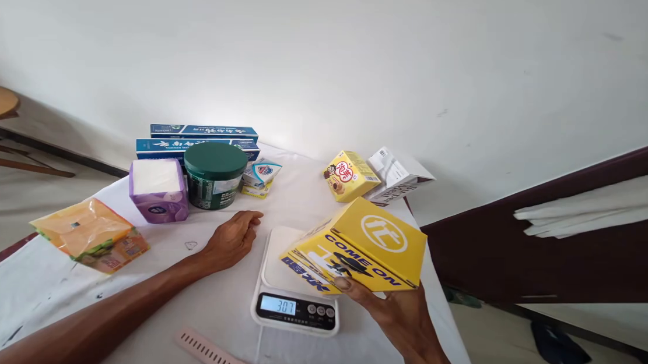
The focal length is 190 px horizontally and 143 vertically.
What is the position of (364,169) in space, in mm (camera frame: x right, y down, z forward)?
(89, -41, 515)

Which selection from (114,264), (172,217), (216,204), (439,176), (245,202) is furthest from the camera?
(439,176)

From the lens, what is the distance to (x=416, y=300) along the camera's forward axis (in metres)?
0.250

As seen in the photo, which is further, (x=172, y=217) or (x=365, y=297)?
(x=172, y=217)

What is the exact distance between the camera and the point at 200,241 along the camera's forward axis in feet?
0.918

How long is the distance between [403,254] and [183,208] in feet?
1.029

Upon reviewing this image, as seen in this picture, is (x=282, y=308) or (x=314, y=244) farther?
(x=282, y=308)

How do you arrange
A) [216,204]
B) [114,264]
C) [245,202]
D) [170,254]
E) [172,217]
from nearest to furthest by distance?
[114,264], [170,254], [172,217], [216,204], [245,202]

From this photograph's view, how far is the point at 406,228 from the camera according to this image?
270 millimetres

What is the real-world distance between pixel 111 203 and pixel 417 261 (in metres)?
0.460

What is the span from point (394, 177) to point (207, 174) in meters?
0.415

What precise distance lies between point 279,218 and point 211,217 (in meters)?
0.145

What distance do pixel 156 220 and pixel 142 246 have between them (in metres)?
0.067

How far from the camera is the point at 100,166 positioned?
0.730 meters

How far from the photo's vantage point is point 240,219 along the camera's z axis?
0.970 ft

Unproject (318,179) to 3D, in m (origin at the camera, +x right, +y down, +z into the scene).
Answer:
(-0.021, -0.009, 0.574)

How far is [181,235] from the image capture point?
0.272 m

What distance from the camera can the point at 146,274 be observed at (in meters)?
0.202

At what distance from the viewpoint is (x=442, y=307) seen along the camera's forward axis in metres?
0.442

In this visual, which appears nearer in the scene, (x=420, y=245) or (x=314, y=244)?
(x=314, y=244)

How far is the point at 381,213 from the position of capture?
0.887ft

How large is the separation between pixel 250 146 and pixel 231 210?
191 mm

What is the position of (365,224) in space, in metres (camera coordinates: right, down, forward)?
(0.042, 0.064, 0.237)
